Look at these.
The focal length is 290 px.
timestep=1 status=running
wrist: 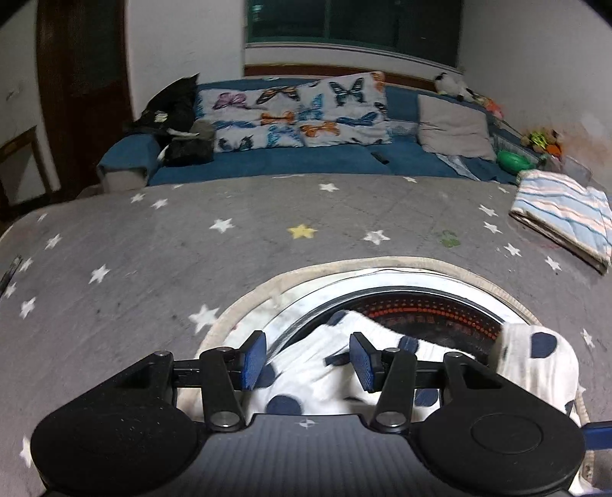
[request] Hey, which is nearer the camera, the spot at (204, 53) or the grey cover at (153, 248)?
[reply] The grey cover at (153, 248).
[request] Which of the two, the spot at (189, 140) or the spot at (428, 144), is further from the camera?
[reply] The spot at (428, 144), by depth.
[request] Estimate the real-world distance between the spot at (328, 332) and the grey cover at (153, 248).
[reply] Approximately 0.2 m.
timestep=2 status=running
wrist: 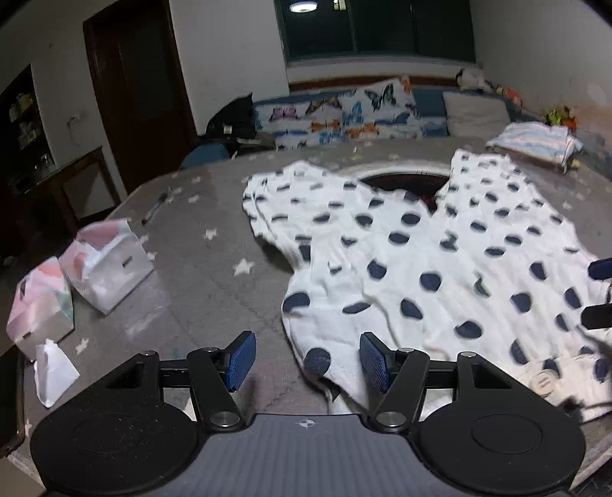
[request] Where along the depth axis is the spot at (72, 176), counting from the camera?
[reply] 1.6 m from the camera.
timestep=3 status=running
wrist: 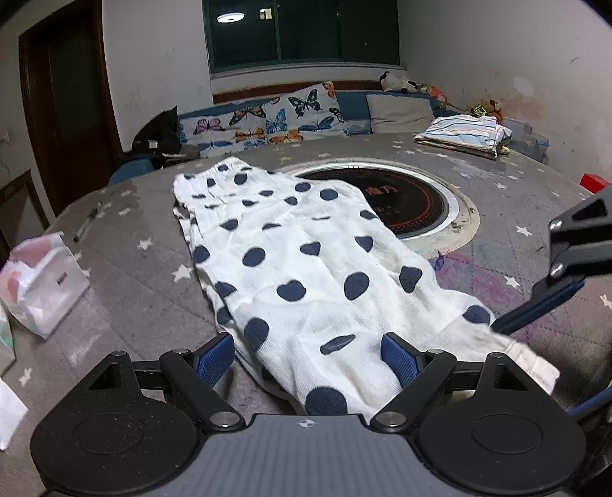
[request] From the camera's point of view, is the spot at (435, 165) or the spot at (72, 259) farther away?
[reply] The spot at (435, 165) is further away.
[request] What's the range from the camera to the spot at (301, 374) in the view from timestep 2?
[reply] I'd say 0.2 m.
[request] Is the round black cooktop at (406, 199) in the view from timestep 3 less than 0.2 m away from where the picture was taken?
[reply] No.
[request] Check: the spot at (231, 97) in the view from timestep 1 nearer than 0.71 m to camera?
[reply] No.
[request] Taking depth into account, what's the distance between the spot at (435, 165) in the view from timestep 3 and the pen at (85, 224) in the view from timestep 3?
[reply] 0.6 m or so.
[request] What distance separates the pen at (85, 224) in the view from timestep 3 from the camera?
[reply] It's 0.4 m away.
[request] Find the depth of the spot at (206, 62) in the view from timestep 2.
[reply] The camera is 1.6 m from the spot at (206, 62) in the view from timestep 2.
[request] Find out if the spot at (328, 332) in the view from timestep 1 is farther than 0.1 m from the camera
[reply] Yes.
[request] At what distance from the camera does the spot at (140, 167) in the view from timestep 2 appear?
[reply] I'd say 2.2 m.
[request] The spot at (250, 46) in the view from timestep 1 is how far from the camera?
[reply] Its depth is about 1.7 m.
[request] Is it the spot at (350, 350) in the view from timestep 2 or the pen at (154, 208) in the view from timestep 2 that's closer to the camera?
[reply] The spot at (350, 350) in the view from timestep 2.
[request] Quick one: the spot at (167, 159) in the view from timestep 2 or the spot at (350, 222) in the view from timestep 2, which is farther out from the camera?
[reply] The spot at (167, 159) in the view from timestep 2, it's more distant.
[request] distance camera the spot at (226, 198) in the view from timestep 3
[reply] 0.4 m or so.
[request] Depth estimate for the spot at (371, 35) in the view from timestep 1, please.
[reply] Roughly 1.9 m.
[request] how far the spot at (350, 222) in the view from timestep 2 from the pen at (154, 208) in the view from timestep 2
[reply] About 0.4 m.
